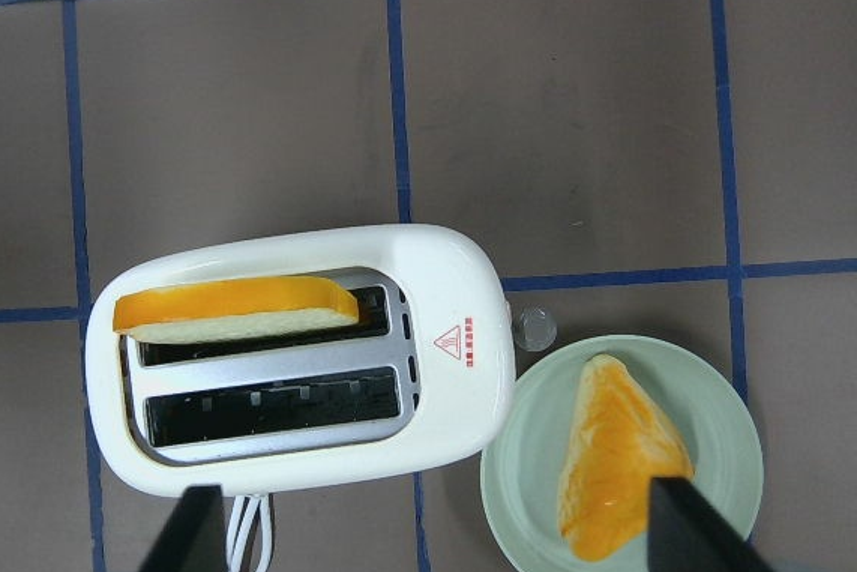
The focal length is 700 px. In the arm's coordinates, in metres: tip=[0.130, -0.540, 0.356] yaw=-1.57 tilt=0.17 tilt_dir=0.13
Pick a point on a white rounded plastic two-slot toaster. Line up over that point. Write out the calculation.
White rounded plastic two-slot toaster: at (401, 392)
Spot straight below the gripper: (414, 377)
Gap right in the image ≈ -0.007 m
Gap up in the image ≈ -0.008 m
Image right, in the arm's axes = (cos(yaw), sin(yaw)) = (cos(-1.57), sin(-1.57)) = (0.001, -1.000)
Image up, in the arm's axes = (-sin(yaw), cos(yaw)) = (1.000, 0.001)
Move = gap right × image right + gap up × image up = -0.007 × (0.001, -1.000) + (-0.008) × (1.000, 0.001) = (-0.008, 0.007) m
Goal = tip + move = (0.130, -0.540) + (-0.008, 0.007) = (0.122, -0.533) m
Distance to move = √((-0.008)² + 0.007²) = 0.011 m
Lined up before moving (within 0.02 m)? 0.011 < 0.02, so yes
